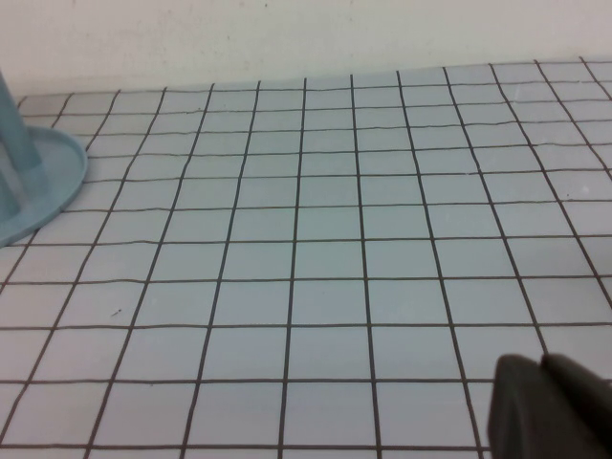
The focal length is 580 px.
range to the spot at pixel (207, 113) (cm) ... 47.1
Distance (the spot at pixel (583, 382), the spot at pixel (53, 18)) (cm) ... 47.8
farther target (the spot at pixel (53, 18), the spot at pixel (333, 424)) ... spot at pixel (53, 18)
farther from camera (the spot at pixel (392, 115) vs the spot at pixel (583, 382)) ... spot at pixel (392, 115)
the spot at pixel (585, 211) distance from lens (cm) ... 36.6
